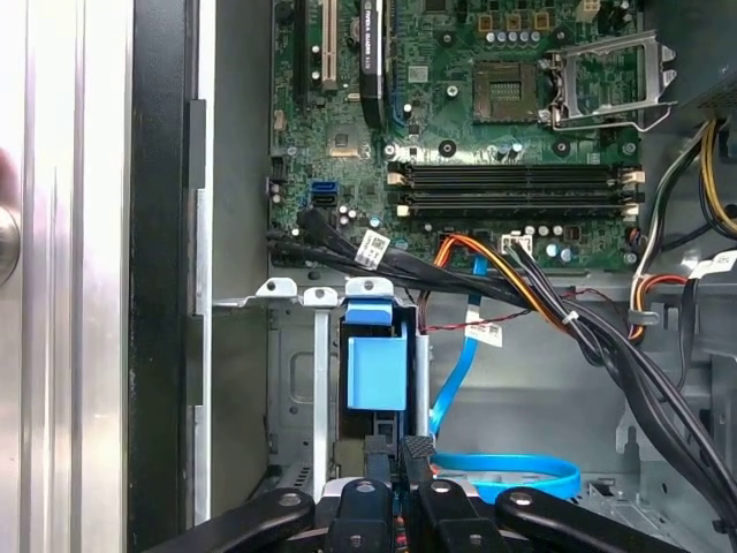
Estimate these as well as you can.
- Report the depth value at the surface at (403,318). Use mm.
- 176mm
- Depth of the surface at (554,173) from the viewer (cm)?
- 29.2cm
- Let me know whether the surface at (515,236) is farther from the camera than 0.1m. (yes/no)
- yes
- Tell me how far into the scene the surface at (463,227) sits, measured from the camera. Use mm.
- 298mm
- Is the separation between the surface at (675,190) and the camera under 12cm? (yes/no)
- no
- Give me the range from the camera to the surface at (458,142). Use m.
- 0.306m
